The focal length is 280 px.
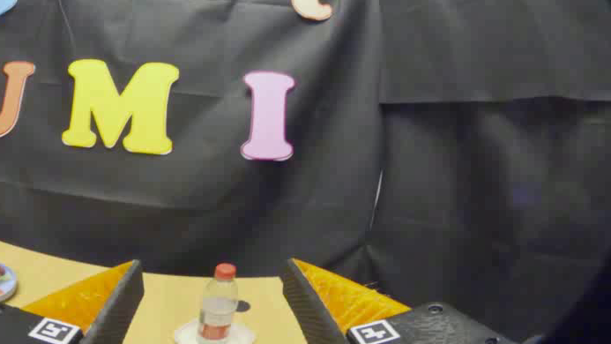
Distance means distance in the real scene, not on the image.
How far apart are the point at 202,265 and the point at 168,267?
10.6 cm

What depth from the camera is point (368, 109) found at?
99.0 cm

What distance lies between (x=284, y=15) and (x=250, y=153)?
1.811ft

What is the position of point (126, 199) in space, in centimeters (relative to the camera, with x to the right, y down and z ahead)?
(-49.2, 10.5, 68.4)

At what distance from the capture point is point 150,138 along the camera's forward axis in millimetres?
695

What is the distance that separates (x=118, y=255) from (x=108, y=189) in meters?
0.243

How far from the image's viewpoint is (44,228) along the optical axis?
0.569m

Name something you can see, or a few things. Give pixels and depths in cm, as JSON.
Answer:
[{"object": "red cap", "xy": [226, 272], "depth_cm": 39.5}]

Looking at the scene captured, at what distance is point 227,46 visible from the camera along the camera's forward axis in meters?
0.760

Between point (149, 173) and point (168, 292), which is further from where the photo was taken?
point (149, 173)

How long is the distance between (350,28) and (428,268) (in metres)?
1.001

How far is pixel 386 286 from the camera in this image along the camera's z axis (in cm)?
94.9

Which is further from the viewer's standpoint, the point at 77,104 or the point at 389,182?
the point at 389,182

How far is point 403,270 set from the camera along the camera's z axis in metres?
0.909

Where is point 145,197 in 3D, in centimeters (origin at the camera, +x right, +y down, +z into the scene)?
(-44.2, 9.3, 70.7)

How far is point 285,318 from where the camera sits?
564 mm

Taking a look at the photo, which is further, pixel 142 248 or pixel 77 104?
pixel 142 248

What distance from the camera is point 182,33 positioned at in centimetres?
68.9
